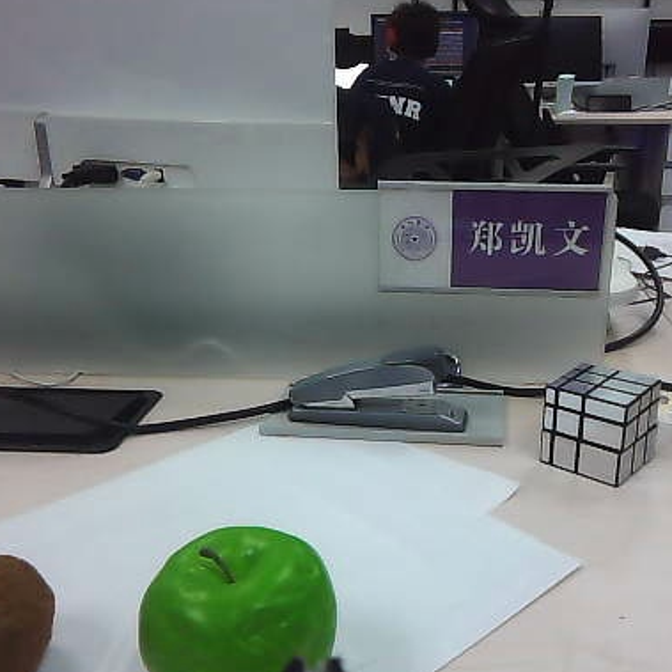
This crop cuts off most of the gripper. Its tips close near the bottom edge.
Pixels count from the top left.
### Must the end effector translate rightward to align with the small white-green cube located at (600, 424)? (Y/N)
Y

### Measured only along the gripper's pointing direction, how far away from the fingertips is the small white-green cube located at (600, 424)?
35.8 centimeters

